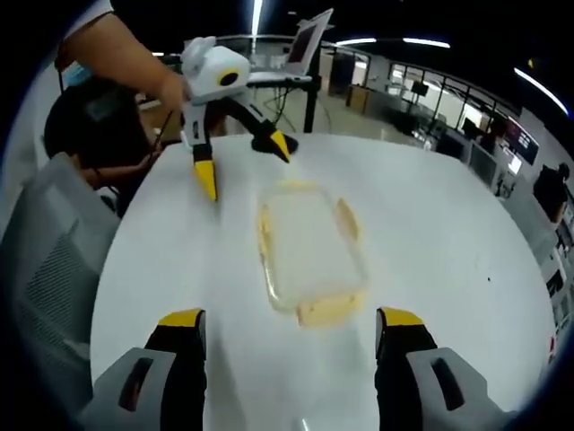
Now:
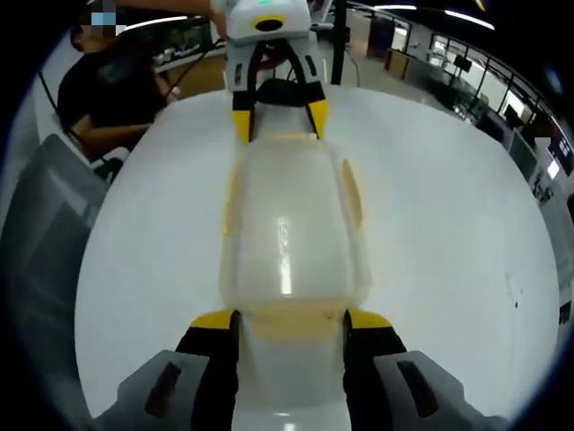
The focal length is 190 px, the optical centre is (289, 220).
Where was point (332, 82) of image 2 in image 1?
[304, 130]
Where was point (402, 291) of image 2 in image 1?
[393, 279]
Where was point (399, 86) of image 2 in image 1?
[361, 121]
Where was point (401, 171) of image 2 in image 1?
[375, 202]
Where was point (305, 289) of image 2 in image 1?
[330, 287]
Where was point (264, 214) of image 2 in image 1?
[287, 241]
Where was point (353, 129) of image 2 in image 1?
[335, 174]
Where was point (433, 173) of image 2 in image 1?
[400, 199]
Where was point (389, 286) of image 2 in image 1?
[384, 277]
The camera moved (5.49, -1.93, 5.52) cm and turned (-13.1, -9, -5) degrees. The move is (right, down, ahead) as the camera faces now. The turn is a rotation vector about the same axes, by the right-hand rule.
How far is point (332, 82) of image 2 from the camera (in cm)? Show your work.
Same point in image 1: (304, 130)
Lens distortion: too large to triangulate
Estimated depth ≈ 52.8 cm
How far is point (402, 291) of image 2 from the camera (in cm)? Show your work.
Same point in image 1: (393, 279)
Lens distortion: too large to triangulate
Estimated depth ≈ 12.6 cm
